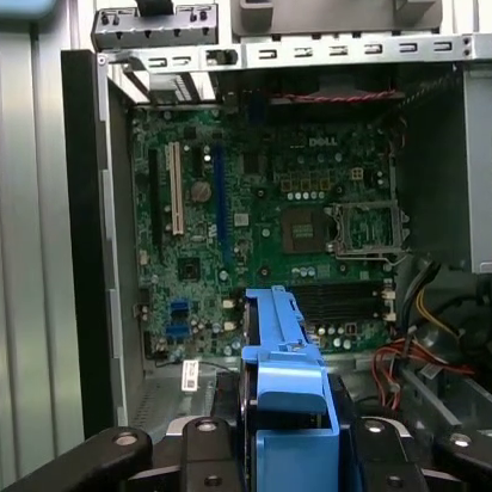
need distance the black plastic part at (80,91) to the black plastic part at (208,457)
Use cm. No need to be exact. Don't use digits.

Twenty-five centimetres

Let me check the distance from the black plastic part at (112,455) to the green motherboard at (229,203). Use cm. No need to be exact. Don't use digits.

Thirty-six centimetres

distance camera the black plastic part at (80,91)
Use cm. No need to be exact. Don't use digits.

Twenty-nine centimetres

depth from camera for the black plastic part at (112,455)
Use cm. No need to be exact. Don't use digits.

Ten centimetres

